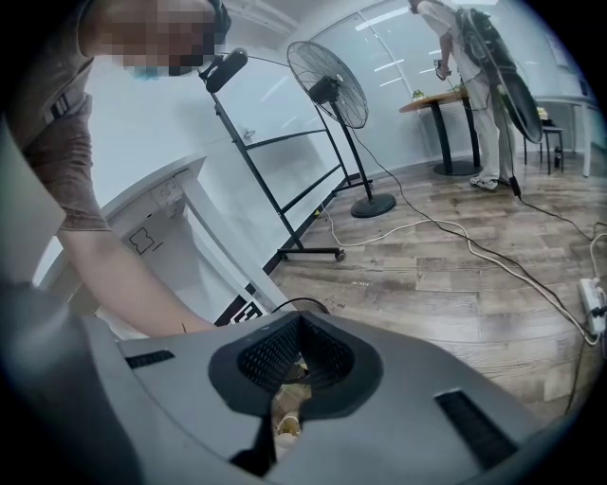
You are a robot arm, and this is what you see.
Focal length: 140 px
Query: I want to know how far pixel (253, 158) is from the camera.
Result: about 42.8 in
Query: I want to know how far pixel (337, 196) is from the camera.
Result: about 76.9 in
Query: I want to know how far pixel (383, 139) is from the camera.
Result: about 67.1 in
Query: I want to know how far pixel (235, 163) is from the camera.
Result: about 38.3 in
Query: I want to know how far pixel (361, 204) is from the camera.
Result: about 50.5 in
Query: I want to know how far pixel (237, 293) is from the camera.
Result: about 36.2 in
